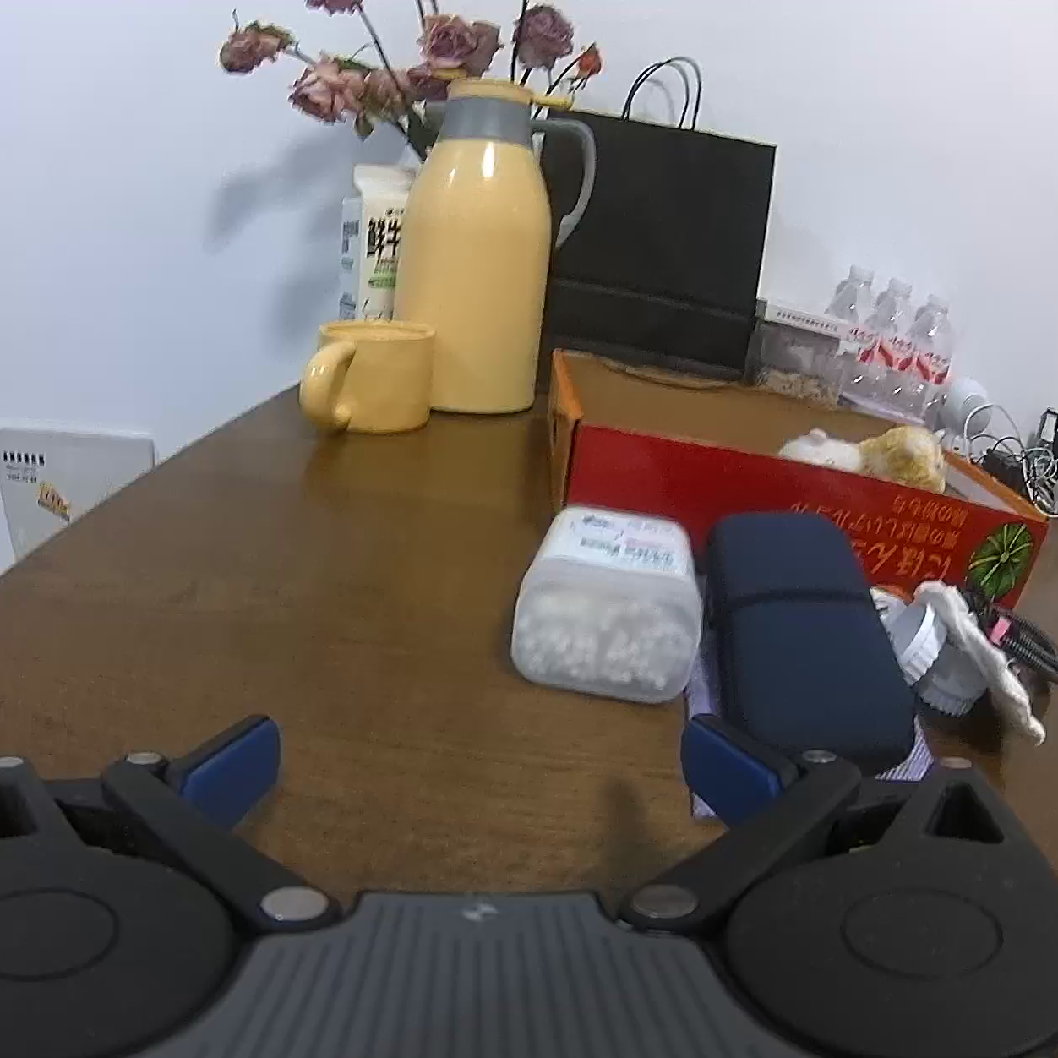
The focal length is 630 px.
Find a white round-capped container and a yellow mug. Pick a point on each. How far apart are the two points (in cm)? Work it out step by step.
White round-capped container: at (610, 604), depth: about 21.6 cm
Yellow mug: at (366, 379), depth: about 46.1 cm
Offset across the image: about 20.3 cm
Depth offset = 46.1 - 21.6 = 24.5 cm
Total distance = sqrt(offset across the image^2 + depth offset^2) = sqrt(20.3^2 + 24.5^2) = 31.8 cm
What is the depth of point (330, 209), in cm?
72.0
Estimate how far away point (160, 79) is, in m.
0.635
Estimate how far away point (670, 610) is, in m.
0.214
